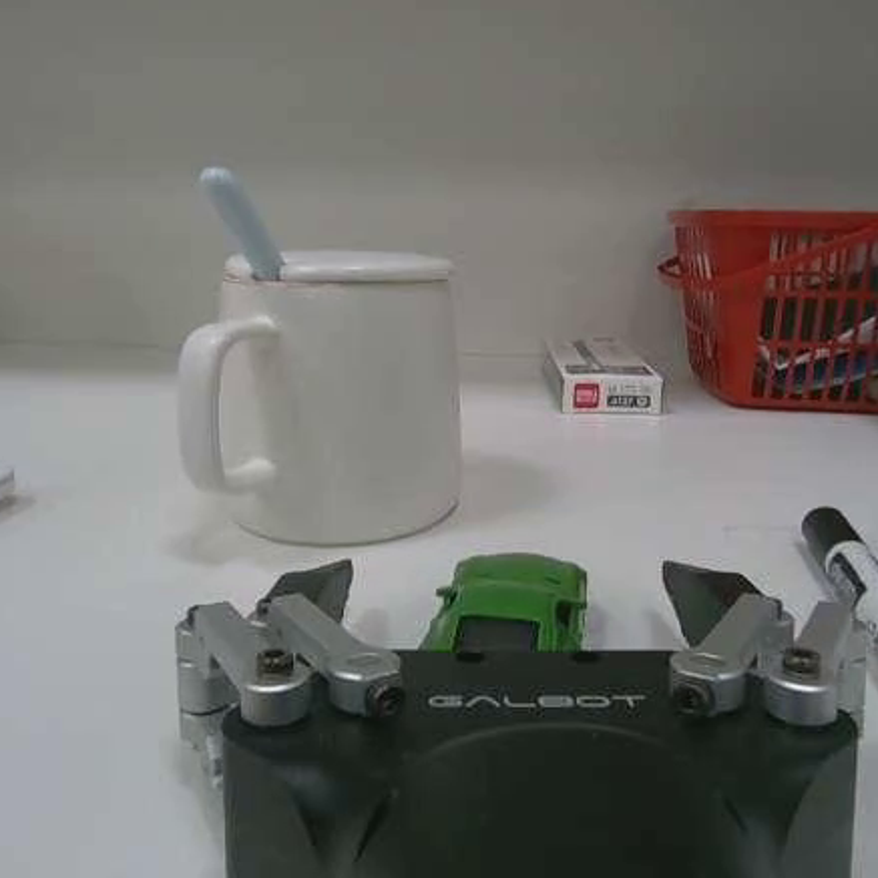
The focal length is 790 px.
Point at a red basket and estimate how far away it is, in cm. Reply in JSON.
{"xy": [804, 300], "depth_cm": 43.9}
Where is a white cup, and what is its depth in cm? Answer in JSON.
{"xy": [316, 394], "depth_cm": 25.9}
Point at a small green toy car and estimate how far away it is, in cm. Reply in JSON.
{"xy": [509, 601], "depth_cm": 18.5}
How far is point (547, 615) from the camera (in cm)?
18.1
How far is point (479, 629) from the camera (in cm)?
18.2
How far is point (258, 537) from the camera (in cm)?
28.1
